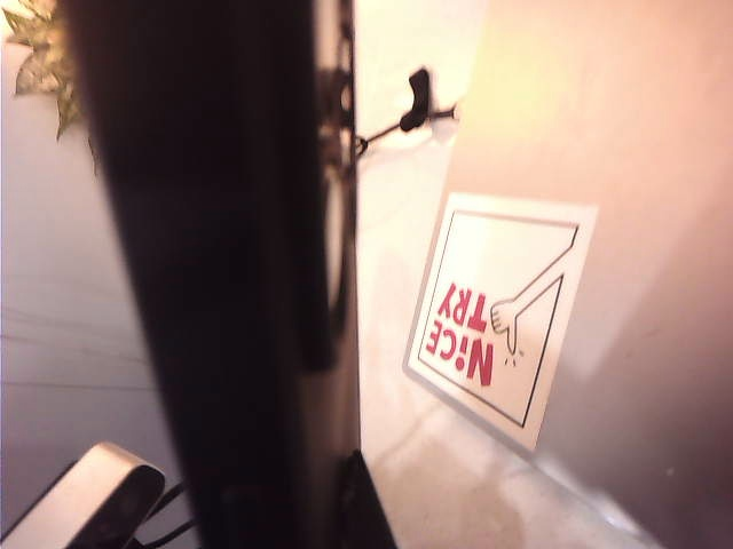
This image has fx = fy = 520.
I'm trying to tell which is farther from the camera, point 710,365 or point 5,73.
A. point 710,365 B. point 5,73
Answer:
B
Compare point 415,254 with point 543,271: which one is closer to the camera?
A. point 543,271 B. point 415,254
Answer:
A
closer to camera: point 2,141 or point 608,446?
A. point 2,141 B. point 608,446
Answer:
B
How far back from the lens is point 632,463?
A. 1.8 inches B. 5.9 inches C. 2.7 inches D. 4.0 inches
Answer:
B
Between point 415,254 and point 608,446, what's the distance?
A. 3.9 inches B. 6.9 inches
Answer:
B
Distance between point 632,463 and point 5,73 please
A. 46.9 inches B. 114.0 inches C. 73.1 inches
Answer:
A
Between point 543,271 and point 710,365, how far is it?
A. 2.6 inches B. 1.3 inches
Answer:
A
